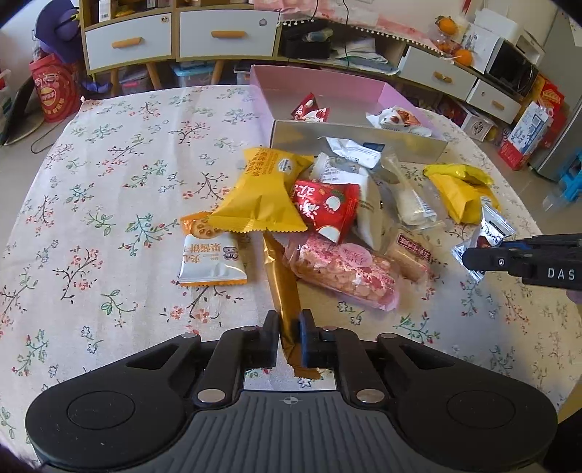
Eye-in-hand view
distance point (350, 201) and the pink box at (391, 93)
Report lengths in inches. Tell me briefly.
The distance separating point (350, 201) and the pink box at (391, 93) is roughly 13.7in.
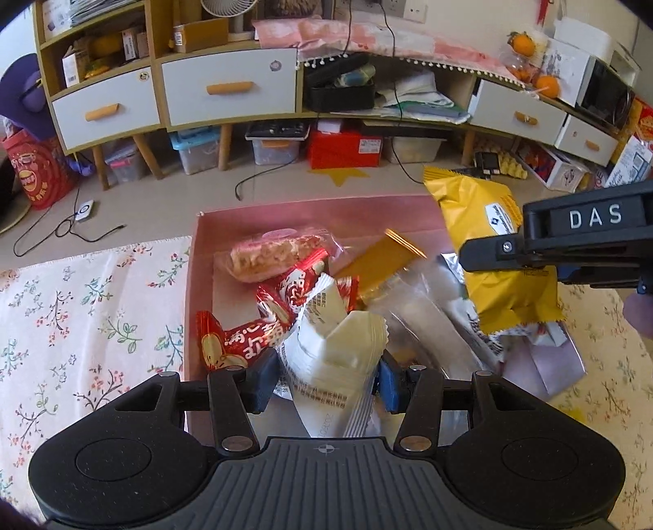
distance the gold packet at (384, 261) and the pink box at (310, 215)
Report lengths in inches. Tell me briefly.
The distance separating the gold packet at (384, 261) and the pink box at (310, 215) is roughly 2.7in.
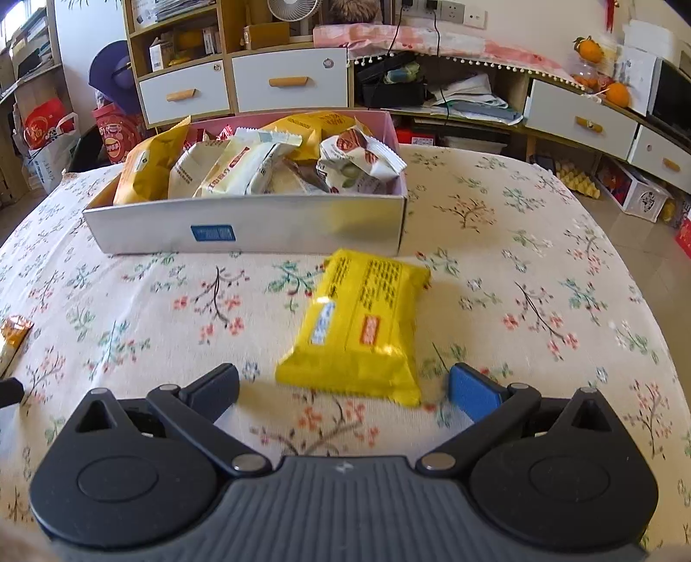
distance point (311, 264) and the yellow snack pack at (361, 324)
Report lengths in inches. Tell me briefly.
The distance separating point (311, 264) and the yellow snack pack at (361, 324) is roughly 2.9in.
